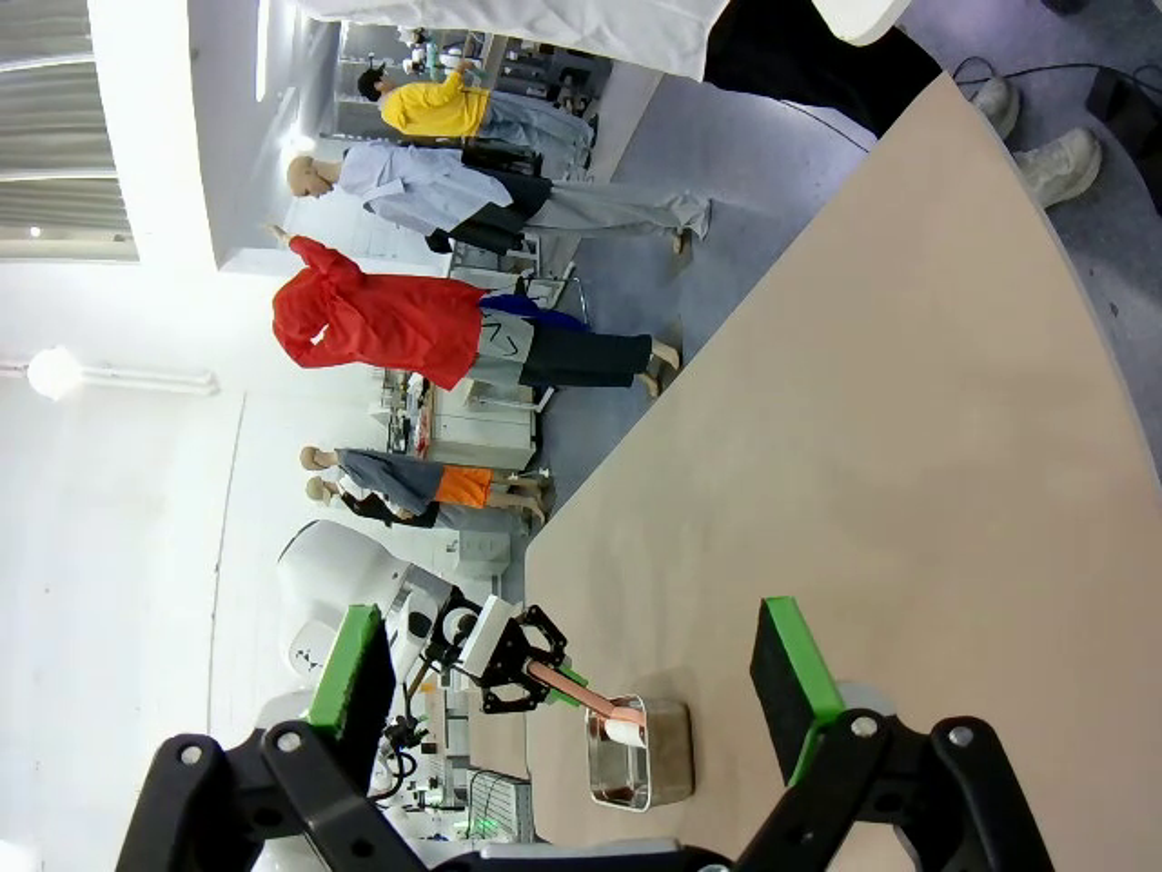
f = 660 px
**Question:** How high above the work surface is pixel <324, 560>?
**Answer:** It's 37.7 centimetres up.

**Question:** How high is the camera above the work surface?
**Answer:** The camera is at 34.2 centimetres.

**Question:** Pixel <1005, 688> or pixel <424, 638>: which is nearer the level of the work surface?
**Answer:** Pixel <1005, 688> is lower.

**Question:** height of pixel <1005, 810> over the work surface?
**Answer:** Its height is 25.7 centimetres.

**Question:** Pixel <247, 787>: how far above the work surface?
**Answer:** It's 35.9 centimetres up.

